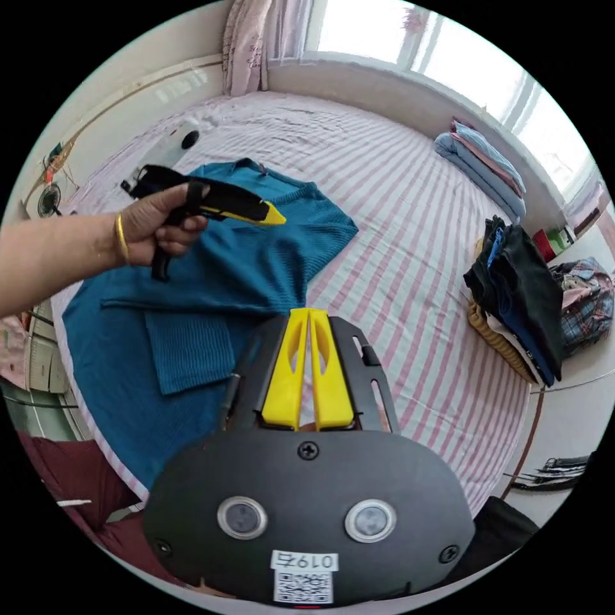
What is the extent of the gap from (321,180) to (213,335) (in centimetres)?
39.7

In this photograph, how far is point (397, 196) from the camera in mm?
368

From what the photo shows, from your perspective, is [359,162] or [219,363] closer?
[219,363]

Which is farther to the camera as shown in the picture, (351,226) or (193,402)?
(351,226)

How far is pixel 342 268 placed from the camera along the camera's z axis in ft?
0.943

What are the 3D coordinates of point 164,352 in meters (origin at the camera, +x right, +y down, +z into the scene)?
(-0.221, 0.061, 0.219)

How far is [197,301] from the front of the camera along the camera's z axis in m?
0.241

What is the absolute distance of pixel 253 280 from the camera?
26.2 cm

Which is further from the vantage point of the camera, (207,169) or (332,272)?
(207,169)

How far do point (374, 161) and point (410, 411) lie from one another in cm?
64.6

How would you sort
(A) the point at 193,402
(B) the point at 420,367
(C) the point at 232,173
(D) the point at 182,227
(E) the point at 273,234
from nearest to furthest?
(D) the point at 182,227 < (A) the point at 193,402 < (B) the point at 420,367 < (E) the point at 273,234 < (C) the point at 232,173

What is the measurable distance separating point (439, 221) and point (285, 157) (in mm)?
446

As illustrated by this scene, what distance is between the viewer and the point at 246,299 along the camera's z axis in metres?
0.248

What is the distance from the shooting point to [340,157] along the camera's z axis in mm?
401

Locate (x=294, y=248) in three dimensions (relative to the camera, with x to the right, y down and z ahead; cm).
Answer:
(-2.4, -10.5, 28.4)

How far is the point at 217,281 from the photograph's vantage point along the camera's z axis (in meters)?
0.257

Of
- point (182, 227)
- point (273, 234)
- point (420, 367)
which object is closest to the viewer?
point (182, 227)

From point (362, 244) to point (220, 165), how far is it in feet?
1.493

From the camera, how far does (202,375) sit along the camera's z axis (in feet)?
0.703

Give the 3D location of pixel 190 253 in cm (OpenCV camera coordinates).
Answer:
(-20.8, -10.4, 26.6)

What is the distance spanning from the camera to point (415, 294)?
0.930 ft

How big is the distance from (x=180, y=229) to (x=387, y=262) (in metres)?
0.320
